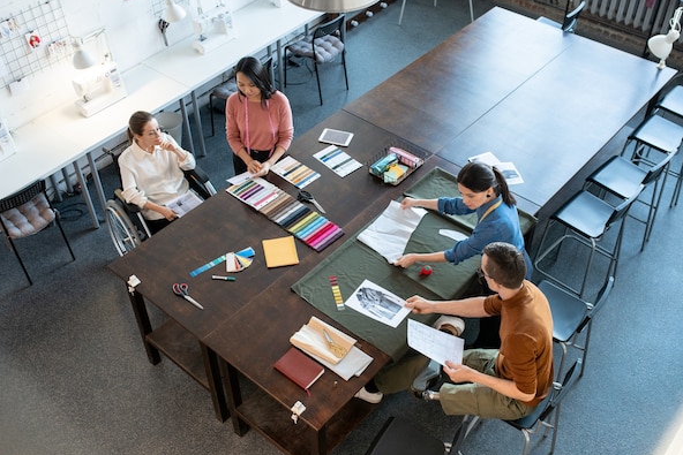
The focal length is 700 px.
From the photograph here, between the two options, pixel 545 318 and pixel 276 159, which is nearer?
pixel 545 318

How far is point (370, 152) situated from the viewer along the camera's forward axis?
4.70 meters

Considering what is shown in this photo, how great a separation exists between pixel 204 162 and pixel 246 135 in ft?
4.43

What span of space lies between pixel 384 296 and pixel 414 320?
230mm

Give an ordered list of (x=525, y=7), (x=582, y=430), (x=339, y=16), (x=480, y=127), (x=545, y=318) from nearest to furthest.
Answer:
1. (x=545, y=318)
2. (x=582, y=430)
3. (x=480, y=127)
4. (x=339, y=16)
5. (x=525, y=7)

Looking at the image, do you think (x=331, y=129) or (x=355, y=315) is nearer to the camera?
(x=355, y=315)

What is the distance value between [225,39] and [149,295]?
297 cm

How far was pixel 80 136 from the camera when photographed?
5125 millimetres

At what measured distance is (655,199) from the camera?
5652 mm

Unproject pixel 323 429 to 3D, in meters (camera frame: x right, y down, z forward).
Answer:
(-0.09, 0.98, 3.42)

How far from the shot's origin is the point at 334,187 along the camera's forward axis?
444 cm

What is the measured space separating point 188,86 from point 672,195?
399cm

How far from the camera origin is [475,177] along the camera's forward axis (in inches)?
141

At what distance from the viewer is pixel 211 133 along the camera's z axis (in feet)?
20.8

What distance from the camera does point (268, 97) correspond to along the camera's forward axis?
4.58 metres

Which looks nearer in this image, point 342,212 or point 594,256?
point 342,212

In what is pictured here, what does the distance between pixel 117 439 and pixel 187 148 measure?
270 centimetres

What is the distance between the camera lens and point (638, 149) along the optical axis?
5.72 meters

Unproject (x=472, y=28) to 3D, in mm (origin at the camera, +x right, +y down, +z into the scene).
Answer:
(1128, -1719, 6040)

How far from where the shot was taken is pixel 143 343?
4610 mm

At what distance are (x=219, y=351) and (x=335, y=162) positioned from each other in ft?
5.25

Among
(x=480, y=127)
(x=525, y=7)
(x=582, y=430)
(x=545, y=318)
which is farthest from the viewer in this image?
(x=525, y=7)

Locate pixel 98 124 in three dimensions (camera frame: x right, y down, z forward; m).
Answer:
(-1.81, -0.77, 5.24)
